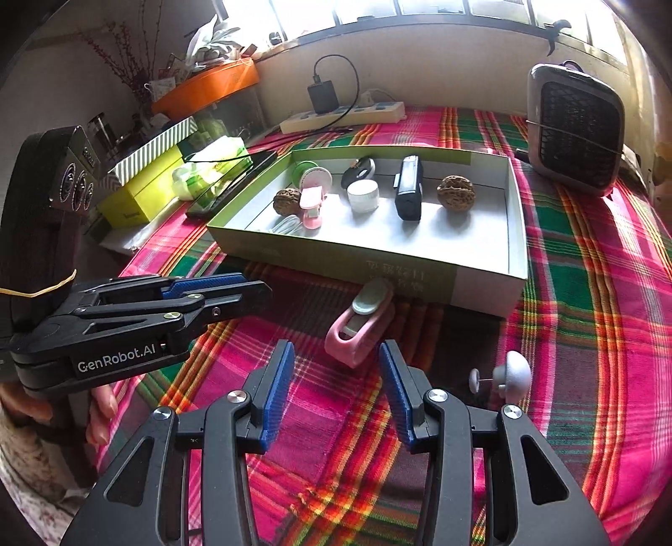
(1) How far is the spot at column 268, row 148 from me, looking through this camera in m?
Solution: 0.438 m
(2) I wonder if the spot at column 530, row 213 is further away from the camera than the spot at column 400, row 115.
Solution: no
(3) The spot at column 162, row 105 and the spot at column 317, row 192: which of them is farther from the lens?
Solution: the spot at column 162, row 105
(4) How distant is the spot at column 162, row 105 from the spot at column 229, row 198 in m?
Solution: 0.426 m
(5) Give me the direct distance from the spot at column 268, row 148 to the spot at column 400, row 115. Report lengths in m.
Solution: 0.253 m
